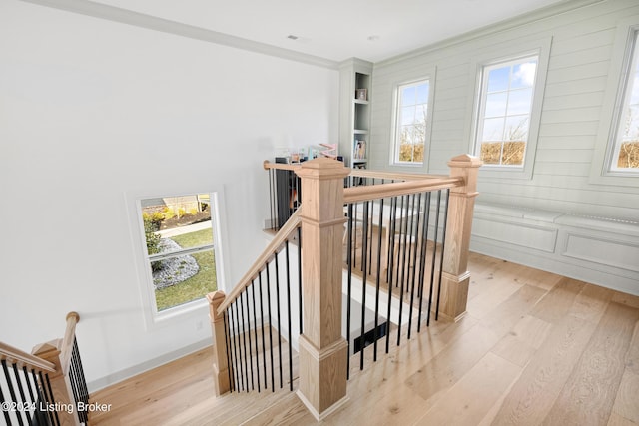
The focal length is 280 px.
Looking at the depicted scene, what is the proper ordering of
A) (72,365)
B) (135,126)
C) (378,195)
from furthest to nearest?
(135,126)
(72,365)
(378,195)

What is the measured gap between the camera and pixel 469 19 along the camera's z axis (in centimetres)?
288

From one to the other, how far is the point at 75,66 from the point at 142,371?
10.7 feet

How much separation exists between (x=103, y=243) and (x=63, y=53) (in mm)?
1774

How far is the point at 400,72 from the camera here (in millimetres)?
3941

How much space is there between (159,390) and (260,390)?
1.79 meters

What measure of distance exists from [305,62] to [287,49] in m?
0.33

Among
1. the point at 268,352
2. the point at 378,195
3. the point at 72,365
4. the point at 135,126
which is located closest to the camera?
the point at 378,195

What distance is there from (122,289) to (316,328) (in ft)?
9.26

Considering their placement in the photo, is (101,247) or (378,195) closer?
(378,195)

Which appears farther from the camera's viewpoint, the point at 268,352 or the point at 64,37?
the point at 268,352

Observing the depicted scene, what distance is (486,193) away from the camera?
3.29m

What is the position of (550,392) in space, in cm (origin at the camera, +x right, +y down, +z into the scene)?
(116, 90, 142)

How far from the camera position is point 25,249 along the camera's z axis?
2.53 m

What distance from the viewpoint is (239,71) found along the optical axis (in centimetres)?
345

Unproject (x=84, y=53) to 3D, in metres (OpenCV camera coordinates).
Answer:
(-2.14, -1.45, 2.57)

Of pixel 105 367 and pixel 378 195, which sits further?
pixel 105 367

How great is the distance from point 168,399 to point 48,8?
3.81 meters

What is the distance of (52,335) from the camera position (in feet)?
9.04

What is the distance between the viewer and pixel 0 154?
2.34 meters

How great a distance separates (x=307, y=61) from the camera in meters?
3.93

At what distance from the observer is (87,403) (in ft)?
8.94

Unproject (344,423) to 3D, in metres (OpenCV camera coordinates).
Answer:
(0.11, 0.95, 1.27)
